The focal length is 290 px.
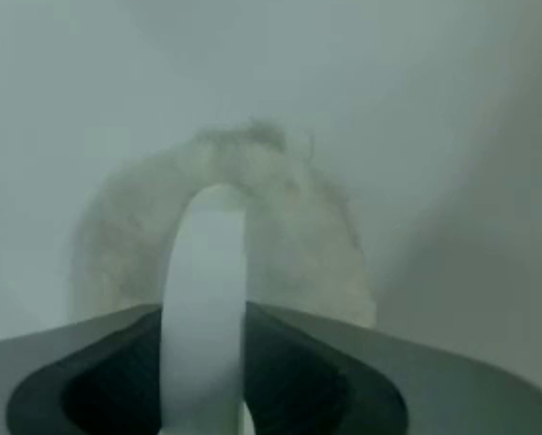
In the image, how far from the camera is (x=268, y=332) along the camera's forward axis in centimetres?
9.1

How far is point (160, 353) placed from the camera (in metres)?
0.09

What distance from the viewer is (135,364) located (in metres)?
0.08

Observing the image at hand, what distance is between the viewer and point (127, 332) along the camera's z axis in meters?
0.08

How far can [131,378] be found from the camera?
0.256 feet

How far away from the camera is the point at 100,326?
7.8 centimetres
